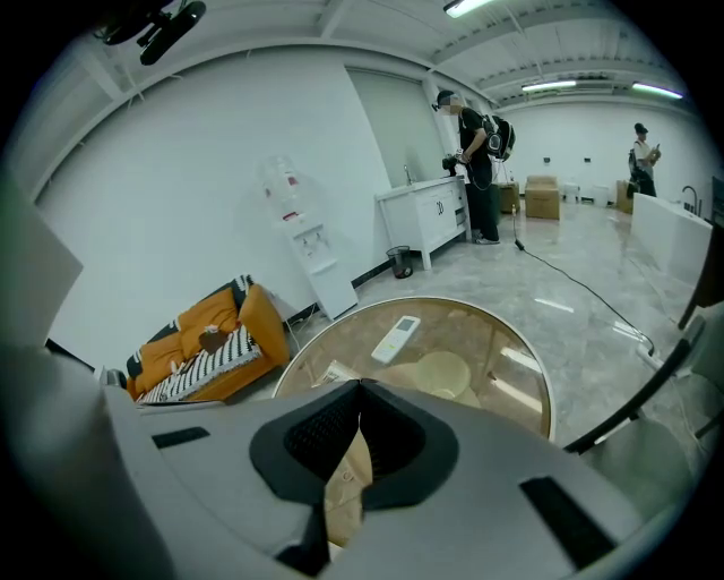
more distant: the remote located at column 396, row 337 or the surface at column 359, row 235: the surface at column 359, row 235
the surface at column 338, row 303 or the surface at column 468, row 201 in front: the surface at column 338, row 303
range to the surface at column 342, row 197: 1.5m
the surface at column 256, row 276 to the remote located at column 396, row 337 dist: 1.4m
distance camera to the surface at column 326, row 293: 1.3m
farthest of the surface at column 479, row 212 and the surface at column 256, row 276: the surface at column 479, row 212
